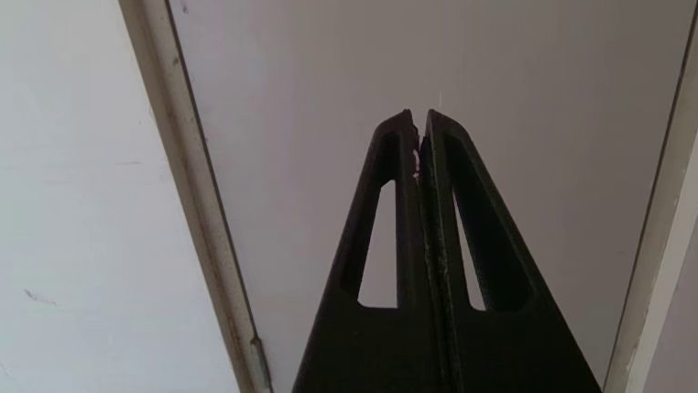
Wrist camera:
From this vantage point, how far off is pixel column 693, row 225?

67 cm

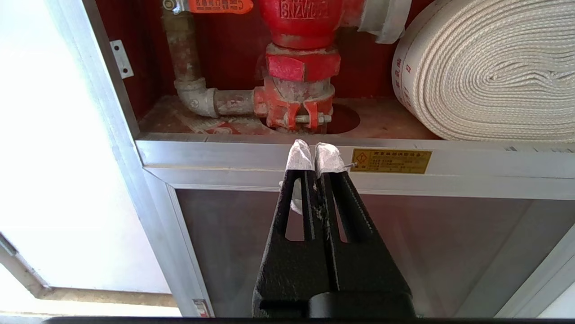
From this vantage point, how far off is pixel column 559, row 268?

45 cm

